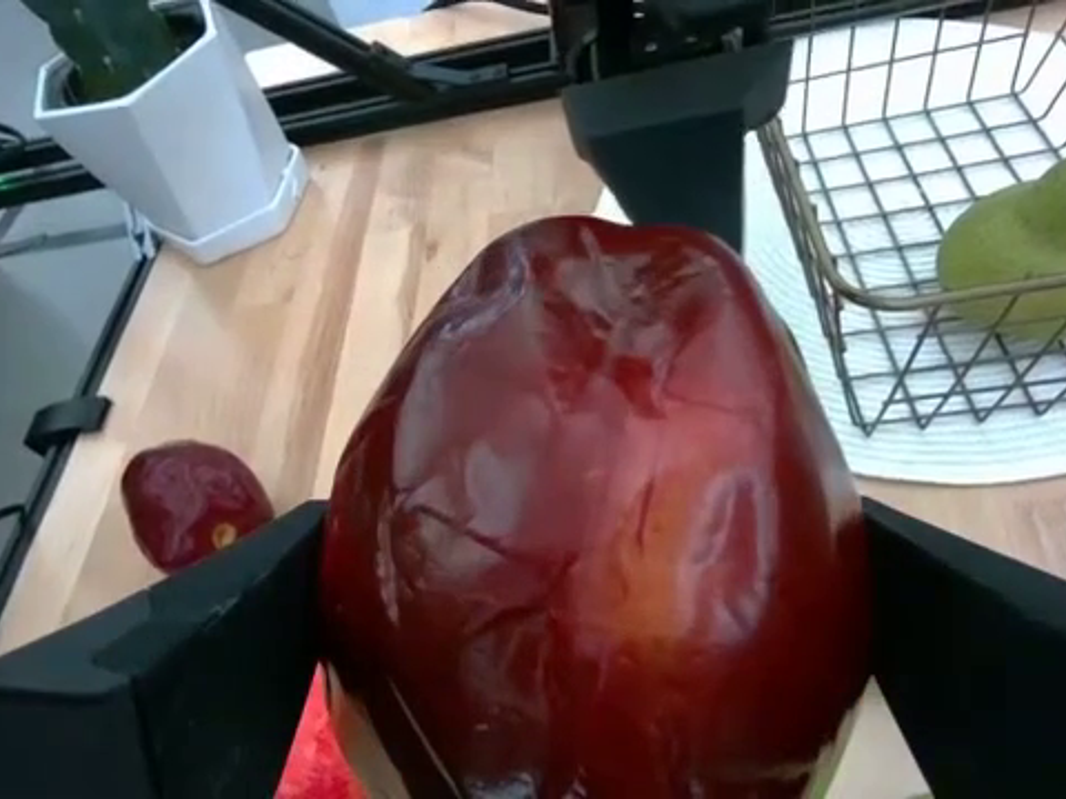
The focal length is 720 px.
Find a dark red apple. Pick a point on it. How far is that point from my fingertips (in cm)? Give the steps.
Where the fingertips would meet: pixel (580, 526), depth ≈ 10.9 cm
Dark red apple: pixel (194, 498), depth ≈ 34.8 cm
Ahead = object depth - fingertip depth = 34.8 - 10.9 = 23.9 cm
Right of the fingertips ≈ -16.5 cm
Down from the fingertips ≈ 2.7 cm
Distance = √(ahead² + right² + down²) = √(23.9² + (-16.5)² + 2.7²) = 29.2 cm
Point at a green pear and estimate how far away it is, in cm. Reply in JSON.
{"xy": [1053, 225], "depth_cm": 30.7}
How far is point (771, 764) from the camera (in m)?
0.075
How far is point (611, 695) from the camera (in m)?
0.070
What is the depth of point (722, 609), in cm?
7.2
